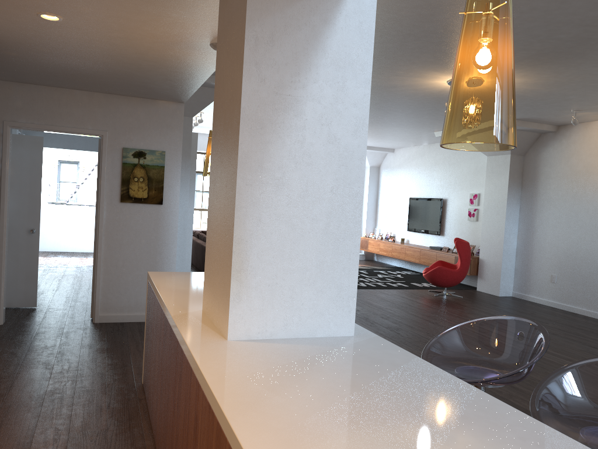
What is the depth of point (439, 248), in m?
11.223
